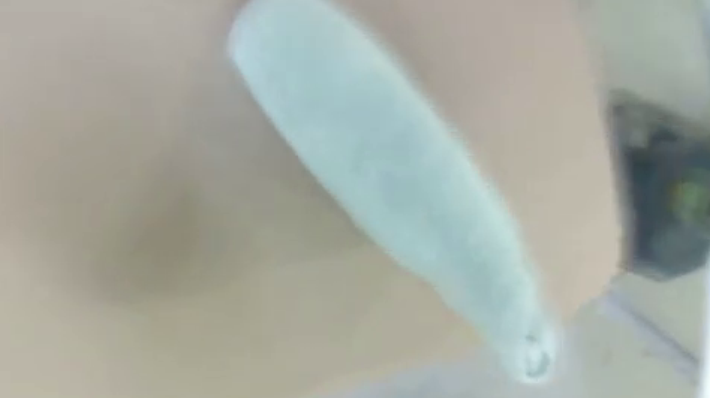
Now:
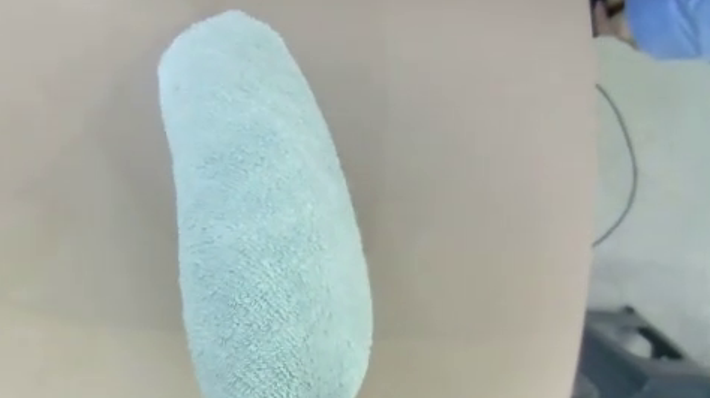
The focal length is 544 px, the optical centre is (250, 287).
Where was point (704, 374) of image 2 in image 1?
[703, 146]
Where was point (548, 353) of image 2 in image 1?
[586, 174]
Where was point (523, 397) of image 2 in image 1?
[578, 213]
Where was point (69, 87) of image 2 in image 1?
[139, 94]
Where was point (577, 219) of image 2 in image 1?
[574, 65]
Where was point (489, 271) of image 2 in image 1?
[523, 126]
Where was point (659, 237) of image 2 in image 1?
[620, 32]
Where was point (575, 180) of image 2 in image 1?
[564, 35]
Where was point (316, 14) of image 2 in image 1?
out of view
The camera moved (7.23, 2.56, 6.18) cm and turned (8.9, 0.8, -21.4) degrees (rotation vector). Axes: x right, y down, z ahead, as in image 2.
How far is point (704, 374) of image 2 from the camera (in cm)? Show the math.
Match in image 1: (703, 146)
Lens distortion: too large to triangulate
Estimated depth ≈ 78.9 cm
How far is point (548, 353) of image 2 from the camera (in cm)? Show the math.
Match in image 1: (586, 174)
Lens distortion: too large to triangulate
Estimated depth ≈ 29.9 cm
